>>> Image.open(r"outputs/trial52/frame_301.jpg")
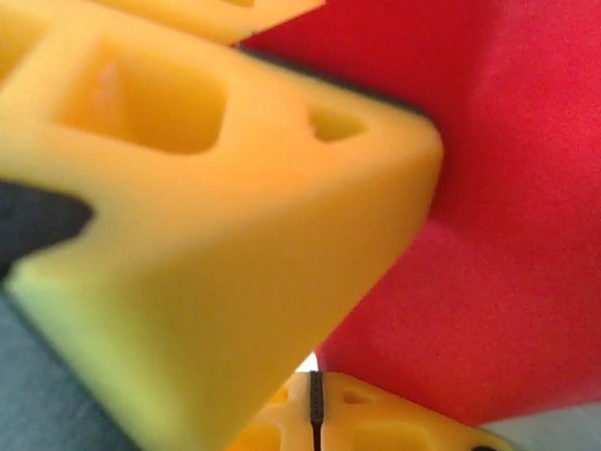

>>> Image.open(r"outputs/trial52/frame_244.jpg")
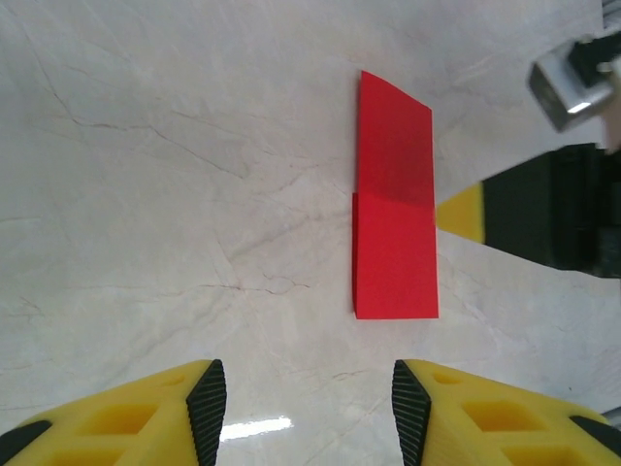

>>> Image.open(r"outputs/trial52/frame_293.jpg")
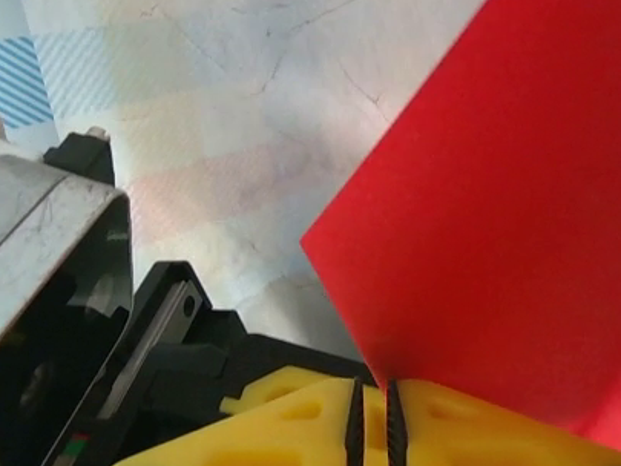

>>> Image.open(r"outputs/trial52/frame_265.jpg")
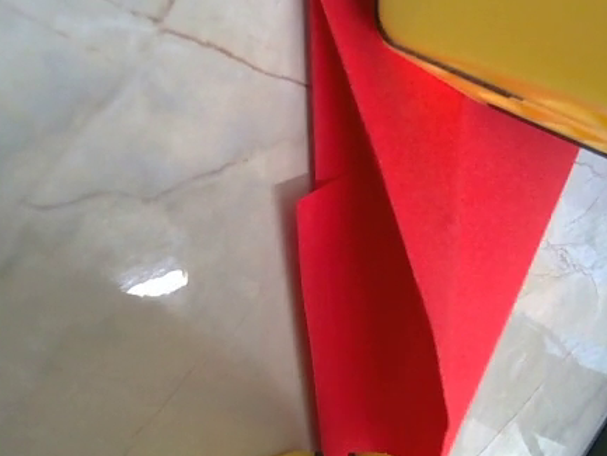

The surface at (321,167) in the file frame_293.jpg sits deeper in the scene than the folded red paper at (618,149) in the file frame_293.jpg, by ten centimetres.
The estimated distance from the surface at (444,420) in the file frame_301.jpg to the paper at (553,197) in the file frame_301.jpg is four centimetres.
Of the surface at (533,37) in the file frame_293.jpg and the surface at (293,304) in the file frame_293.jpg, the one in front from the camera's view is the surface at (533,37) in the file frame_293.jpg.
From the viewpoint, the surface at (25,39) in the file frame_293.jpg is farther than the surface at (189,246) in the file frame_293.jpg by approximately twenty-eight centimetres.
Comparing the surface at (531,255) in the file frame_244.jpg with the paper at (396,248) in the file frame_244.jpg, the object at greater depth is the paper at (396,248) in the file frame_244.jpg.
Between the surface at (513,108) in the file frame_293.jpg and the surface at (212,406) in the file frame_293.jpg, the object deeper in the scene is the surface at (212,406) in the file frame_293.jpg.
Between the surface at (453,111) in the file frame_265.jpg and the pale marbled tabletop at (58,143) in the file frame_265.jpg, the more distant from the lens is the surface at (453,111) in the file frame_265.jpg.
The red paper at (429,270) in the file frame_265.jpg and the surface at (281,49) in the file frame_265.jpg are five centimetres apart.
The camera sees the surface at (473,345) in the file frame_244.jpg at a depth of thirty-six centimetres.
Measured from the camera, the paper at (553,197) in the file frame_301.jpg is four centimetres away.
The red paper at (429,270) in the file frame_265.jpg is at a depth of ten centimetres.
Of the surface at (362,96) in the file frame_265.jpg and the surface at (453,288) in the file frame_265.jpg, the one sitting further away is the surface at (453,288) in the file frame_265.jpg.
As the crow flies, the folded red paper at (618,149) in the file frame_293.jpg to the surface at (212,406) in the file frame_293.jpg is ten centimetres.
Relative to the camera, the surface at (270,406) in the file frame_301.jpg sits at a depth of seven centimetres.
